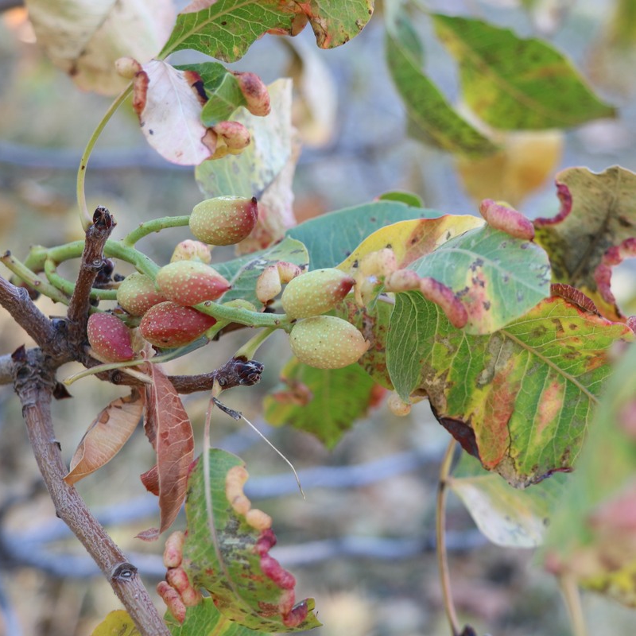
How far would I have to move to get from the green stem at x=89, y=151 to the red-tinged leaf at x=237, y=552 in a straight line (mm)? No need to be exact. 89 millimetres
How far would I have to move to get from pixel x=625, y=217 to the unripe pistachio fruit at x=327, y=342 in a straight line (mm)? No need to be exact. 93 millimetres
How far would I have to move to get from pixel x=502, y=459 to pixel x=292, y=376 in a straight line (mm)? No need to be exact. 102 millimetres
